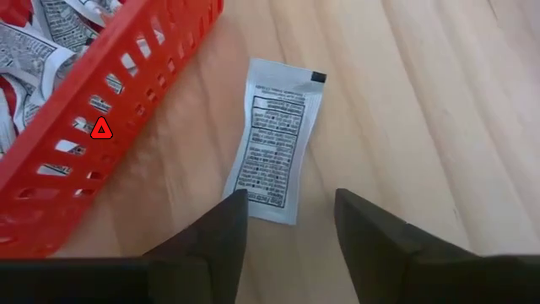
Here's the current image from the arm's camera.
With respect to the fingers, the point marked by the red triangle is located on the left.
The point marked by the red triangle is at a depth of 83 millimeters.
